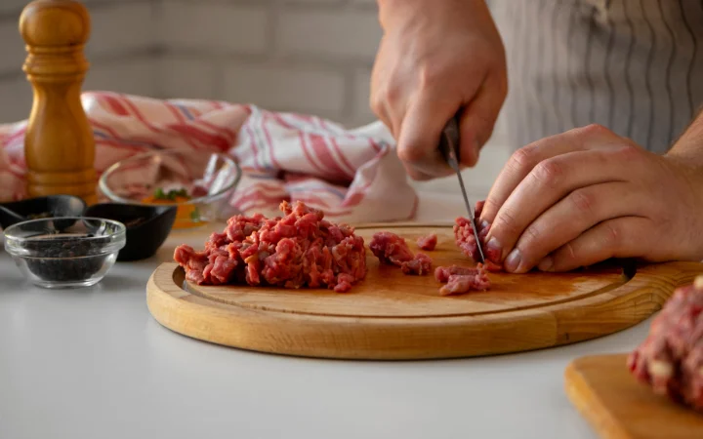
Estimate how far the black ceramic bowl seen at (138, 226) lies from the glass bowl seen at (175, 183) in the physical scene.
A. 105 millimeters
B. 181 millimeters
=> B.
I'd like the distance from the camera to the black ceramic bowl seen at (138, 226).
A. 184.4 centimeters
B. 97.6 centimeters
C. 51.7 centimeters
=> B.
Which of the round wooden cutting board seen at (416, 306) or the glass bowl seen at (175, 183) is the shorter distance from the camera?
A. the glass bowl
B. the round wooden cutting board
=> B.
